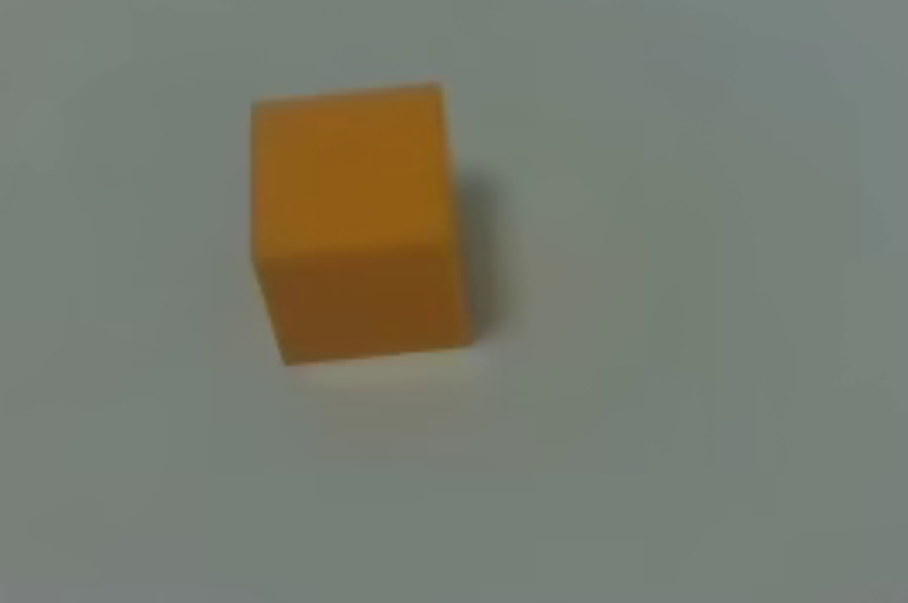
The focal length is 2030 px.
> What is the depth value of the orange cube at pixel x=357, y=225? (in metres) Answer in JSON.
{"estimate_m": 0.389}
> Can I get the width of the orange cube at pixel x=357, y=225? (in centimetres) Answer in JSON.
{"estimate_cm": 4.0}
